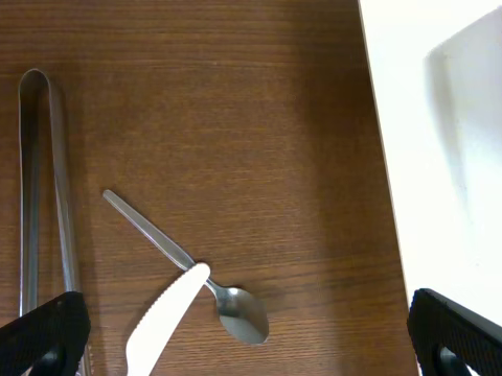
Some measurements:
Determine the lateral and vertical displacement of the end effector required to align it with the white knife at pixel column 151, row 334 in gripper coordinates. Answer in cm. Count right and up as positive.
(-6.3, -10.7)

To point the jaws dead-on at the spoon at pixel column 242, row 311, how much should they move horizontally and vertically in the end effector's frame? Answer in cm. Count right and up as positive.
(-0.5, -9.1)

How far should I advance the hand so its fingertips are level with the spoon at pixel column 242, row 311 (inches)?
3.4

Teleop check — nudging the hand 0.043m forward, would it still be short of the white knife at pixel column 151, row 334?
yep

